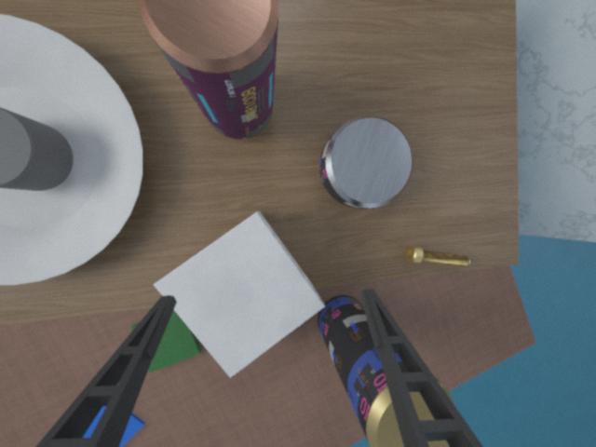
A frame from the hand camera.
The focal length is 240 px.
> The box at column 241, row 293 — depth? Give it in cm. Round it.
It's roughly 18 cm from the lens.
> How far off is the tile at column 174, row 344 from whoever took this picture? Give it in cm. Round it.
I'd say 23 cm.
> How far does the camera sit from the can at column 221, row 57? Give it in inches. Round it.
I'd say 5 in.
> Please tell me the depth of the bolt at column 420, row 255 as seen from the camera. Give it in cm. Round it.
25 cm, roughly.
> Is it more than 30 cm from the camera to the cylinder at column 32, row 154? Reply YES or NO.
NO
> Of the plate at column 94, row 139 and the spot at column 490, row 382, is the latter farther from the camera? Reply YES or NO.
YES
